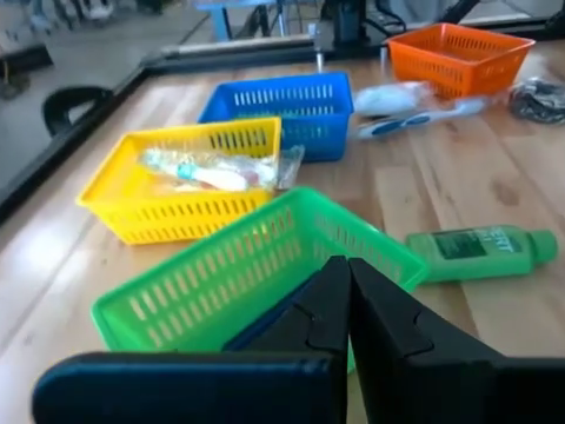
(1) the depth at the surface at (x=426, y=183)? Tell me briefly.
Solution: The camera is 13.7 inches from the surface at (x=426, y=183).
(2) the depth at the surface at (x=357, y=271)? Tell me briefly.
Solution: The camera is 3.6 inches from the surface at (x=357, y=271).
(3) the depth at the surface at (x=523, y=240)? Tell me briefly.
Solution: The camera is 9.6 inches from the surface at (x=523, y=240).
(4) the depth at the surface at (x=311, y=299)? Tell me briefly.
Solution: The camera is 3.0 inches from the surface at (x=311, y=299).
